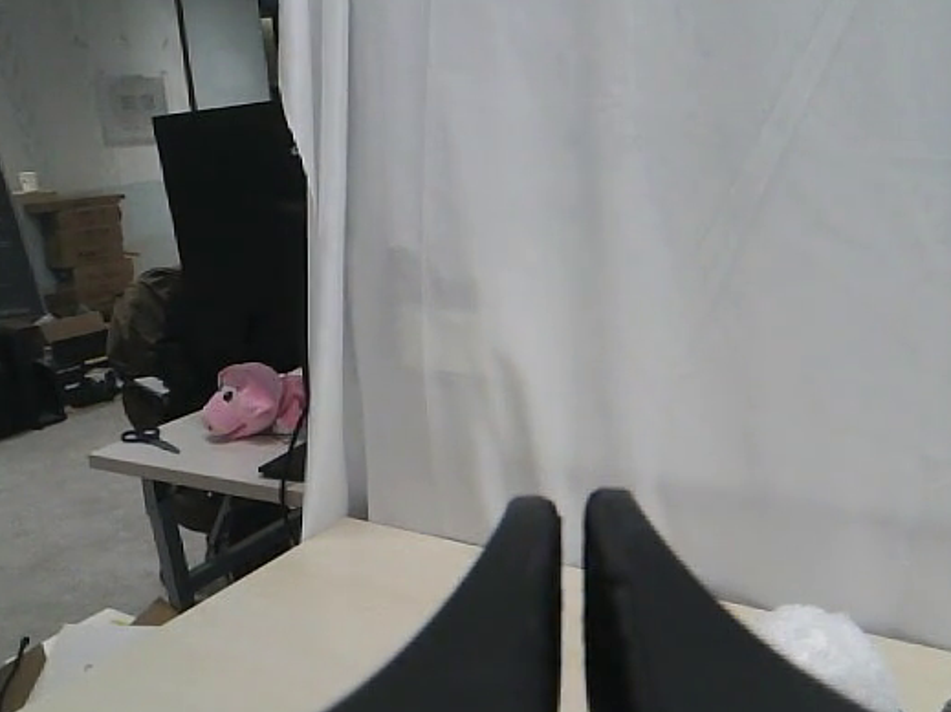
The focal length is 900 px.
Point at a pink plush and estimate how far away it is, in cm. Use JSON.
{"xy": [246, 401], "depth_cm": 154.0}
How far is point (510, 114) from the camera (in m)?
0.903
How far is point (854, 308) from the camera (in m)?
0.793
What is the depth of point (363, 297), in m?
1.053
